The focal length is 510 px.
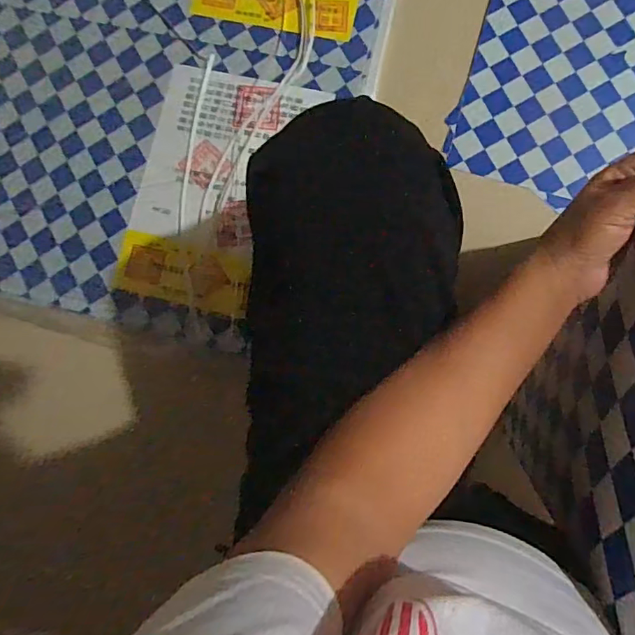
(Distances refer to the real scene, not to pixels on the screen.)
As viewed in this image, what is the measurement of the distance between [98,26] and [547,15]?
72.7cm

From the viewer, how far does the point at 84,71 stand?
0.84 meters

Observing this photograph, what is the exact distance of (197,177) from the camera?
807 mm

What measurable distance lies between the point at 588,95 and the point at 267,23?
51.1 cm

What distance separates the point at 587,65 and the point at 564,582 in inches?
26.69

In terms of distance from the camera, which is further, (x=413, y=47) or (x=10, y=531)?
(x=10, y=531)

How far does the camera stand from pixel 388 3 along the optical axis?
709 millimetres

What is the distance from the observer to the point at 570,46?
2.178 feet

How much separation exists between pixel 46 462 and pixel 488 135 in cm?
80.2

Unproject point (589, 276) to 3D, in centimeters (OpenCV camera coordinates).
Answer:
(19.1, -2.8, 32.7)

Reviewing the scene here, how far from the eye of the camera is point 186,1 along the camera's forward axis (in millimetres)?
797

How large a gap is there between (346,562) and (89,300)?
0.67 m

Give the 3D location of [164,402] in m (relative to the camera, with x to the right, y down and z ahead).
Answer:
(-0.234, 0.124, 0.916)

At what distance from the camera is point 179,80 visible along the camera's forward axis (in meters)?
0.81

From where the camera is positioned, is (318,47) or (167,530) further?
(167,530)

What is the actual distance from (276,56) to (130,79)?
241mm

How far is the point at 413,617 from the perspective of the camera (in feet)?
0.77

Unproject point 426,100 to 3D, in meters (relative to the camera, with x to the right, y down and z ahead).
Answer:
(0.166, -0.334, 0.718)

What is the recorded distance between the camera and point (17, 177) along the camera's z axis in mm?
878

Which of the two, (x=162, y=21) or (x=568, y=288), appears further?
(x=162, y=21)

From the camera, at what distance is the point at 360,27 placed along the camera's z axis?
0.72m

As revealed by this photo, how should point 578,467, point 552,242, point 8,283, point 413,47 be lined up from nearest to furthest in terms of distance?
point 552,242
point 578,467
point 413,47
point 8,283

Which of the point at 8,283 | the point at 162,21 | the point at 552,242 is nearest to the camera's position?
the point at 552,242
